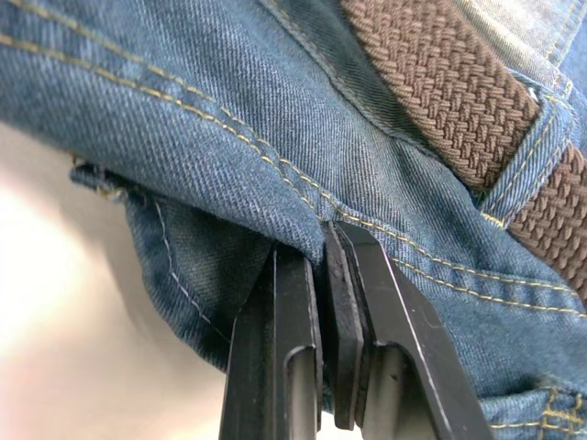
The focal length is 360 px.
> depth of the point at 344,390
About 0.062 meters from the camera.
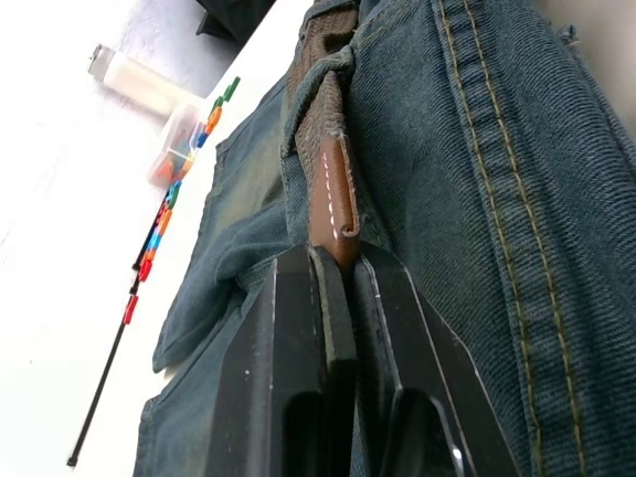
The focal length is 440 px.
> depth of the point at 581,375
About 0.082 meters from the camera.
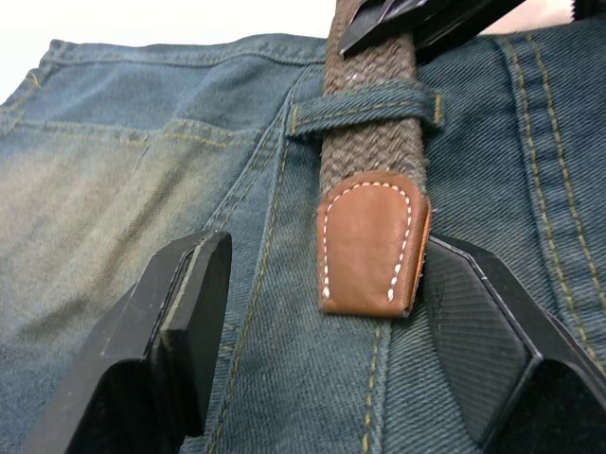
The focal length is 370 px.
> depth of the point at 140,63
About 0.217 meters from the camera.
